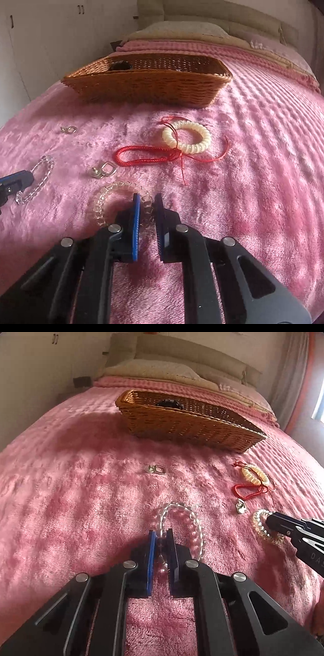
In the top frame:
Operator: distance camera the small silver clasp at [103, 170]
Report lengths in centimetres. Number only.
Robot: 14.3
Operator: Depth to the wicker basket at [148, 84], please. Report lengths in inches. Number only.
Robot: 7.7
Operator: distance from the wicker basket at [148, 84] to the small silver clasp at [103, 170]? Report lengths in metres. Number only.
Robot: 0.132
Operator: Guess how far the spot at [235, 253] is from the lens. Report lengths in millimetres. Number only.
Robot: 59
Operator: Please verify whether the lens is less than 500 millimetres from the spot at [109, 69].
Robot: Yes.
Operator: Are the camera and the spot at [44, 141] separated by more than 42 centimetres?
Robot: No.
